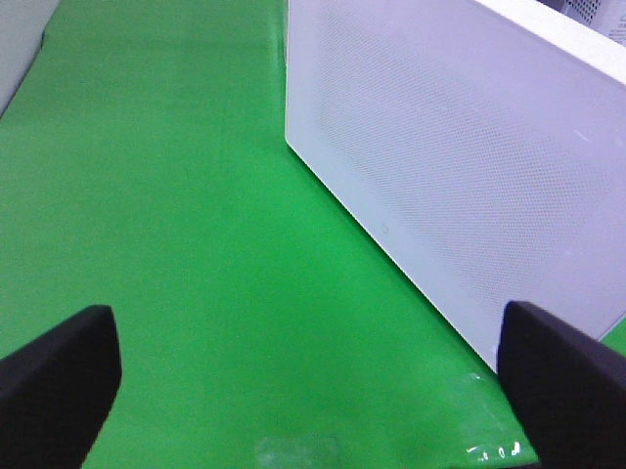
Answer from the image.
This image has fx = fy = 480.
Looking through the camera, the surface at <289, 206> is about fifty centimetres away.
The range offset of the surface at <129, 187> beyond the surface at <370, 49> is fifteen centimetres.
Comparing the surface at <121, 199> and the surface at <587, 163>, the smaller distance from the camera belongs to the surface at <587, 163>.
Measured from the camera, the surface at <372, 74> is thirty-seven centimetres away.
Looking through the camera, the surface at <514, 313> is about eleven centimetres away.
The surface at <587, 163> and the surface at <121, 199> sit about forty-two centimetres from each other.
